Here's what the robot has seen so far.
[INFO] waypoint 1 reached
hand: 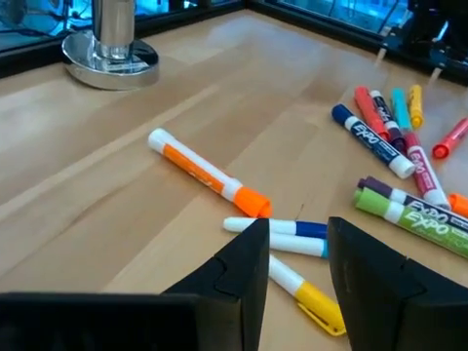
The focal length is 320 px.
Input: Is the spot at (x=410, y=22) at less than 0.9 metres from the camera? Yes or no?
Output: Yes
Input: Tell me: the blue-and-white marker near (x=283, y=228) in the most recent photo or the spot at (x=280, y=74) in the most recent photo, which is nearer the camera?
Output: The blue-and-white marker near (x=283, y=228) in the most recent photo
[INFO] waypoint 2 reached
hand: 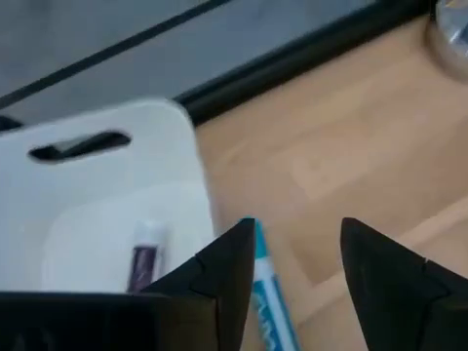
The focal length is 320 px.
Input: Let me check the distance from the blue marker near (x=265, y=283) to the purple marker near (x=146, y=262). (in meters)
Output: About 0.084 metres
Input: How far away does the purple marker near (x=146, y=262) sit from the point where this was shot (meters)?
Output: About 0.218 metres
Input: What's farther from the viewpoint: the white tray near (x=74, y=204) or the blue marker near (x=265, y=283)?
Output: The white tray
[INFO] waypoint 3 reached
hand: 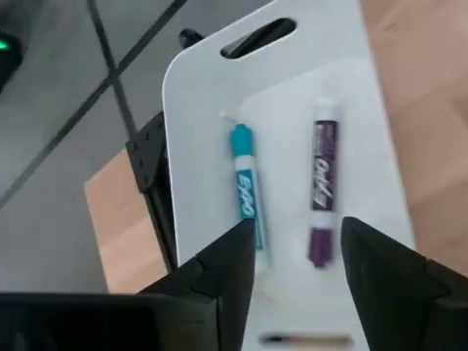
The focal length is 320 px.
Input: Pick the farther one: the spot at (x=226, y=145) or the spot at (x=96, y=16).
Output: The spot at (x=96, y=16)
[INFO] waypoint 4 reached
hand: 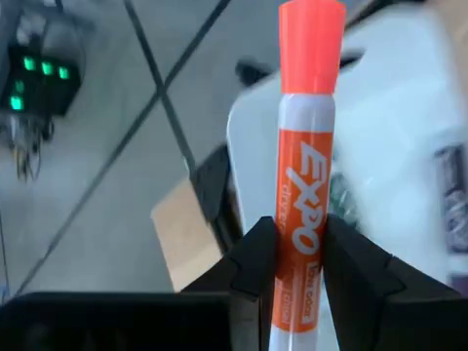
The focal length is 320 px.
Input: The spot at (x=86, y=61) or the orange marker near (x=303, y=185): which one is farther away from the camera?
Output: The spot at (x=86, y=61)
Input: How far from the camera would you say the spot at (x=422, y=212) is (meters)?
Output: About 0.210 metres
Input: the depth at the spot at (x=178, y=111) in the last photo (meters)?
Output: About 1.926 metres
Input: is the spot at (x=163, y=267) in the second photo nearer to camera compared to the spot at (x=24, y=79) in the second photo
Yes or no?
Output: Yes
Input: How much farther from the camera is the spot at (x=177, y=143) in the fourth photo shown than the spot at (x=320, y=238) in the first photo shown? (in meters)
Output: 1.678 metres
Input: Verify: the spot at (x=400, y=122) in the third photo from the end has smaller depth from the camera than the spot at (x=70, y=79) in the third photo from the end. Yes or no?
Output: Yes
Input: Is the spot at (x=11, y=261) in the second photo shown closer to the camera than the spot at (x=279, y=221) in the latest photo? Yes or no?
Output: No
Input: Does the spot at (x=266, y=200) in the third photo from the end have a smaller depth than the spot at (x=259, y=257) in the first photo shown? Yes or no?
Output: No
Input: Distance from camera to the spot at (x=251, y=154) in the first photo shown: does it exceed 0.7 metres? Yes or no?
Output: No
